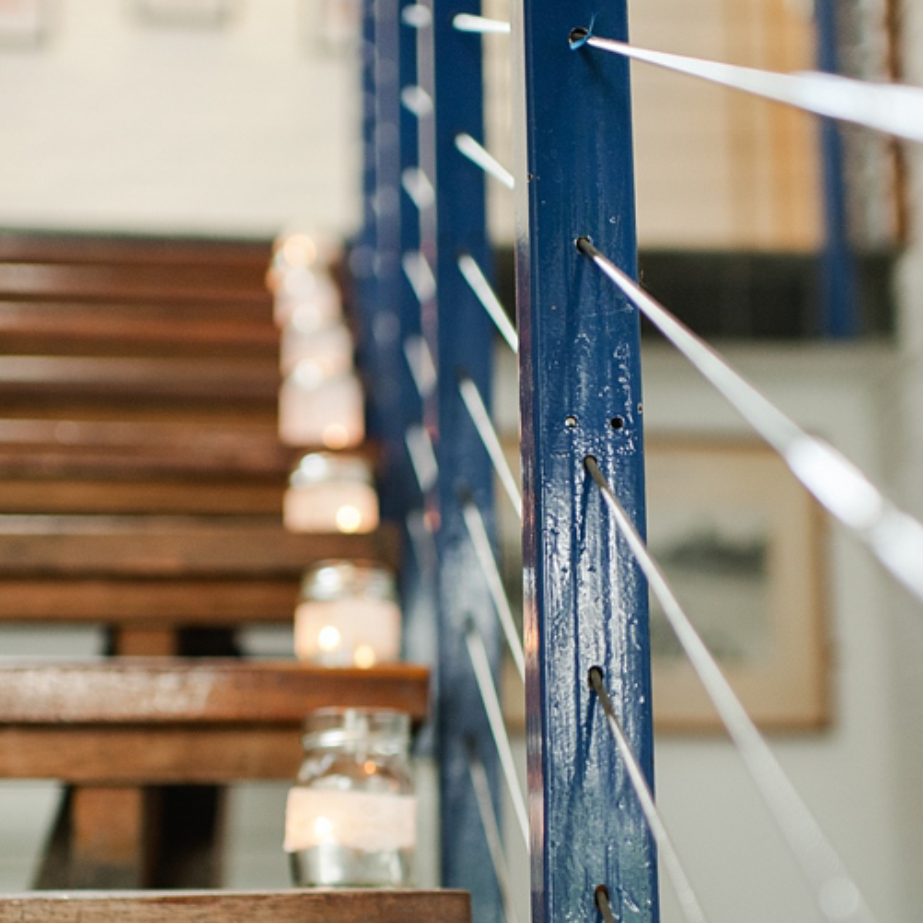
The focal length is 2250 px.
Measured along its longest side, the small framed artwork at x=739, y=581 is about 45 centimetres.
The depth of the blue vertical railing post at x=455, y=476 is 159 centimetres.
